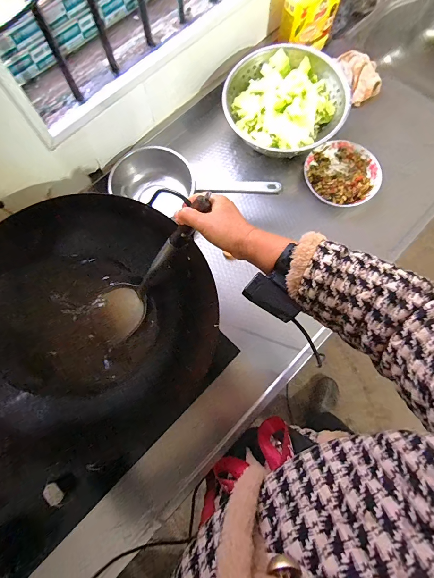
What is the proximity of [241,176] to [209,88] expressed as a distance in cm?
23.7

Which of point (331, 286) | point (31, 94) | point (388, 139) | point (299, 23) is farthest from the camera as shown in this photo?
point (388, 139)

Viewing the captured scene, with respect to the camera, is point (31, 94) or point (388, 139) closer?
point (31, 94)

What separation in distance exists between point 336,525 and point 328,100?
2.569 ft

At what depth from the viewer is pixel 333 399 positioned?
122.9 centimetres

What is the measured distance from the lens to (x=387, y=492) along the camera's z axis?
8.11 inches

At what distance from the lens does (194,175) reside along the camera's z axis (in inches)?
25.08

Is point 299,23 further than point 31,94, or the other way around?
point 299,23

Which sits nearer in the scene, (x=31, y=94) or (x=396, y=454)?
(x=396, y=454)

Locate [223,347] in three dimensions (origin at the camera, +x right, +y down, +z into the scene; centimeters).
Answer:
(1.2, 11.0, 57.3)

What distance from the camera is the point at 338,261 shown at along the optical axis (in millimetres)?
333

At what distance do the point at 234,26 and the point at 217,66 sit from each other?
0.270ft

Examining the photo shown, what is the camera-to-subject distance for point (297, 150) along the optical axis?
66.6 cm

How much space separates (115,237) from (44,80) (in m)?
0.364

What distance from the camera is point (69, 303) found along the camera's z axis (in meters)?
0.518

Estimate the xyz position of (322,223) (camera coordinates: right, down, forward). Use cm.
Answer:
(24.3, -15.0, 69.7)

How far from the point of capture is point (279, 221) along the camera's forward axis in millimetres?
684

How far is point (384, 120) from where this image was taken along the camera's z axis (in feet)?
2.532

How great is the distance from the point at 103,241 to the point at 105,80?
0.298m

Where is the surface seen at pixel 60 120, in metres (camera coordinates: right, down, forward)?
(-0.271, -0.293, 0.527)

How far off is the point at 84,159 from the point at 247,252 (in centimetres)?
42.1

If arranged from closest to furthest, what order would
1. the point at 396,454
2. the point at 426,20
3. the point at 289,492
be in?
1. the point at 396,454
2. the point at 289,492
3. the point at 426,20

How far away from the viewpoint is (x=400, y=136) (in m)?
0.774
